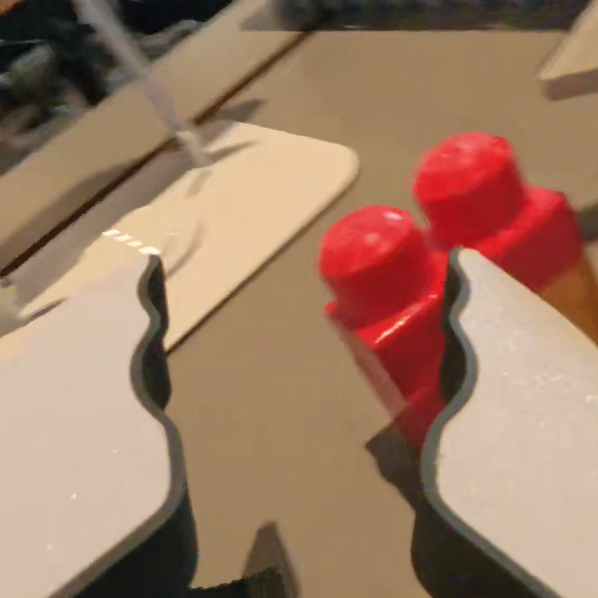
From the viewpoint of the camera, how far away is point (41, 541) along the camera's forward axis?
69 millimetres

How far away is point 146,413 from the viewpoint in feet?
0.29

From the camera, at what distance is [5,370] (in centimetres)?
9.8

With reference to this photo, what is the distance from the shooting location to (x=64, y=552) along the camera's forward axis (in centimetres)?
6.8

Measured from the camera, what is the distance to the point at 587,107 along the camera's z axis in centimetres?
27.3

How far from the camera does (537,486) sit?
0.250ft

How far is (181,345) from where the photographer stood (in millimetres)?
275

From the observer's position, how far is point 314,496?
193mm

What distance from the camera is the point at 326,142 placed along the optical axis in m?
0.34
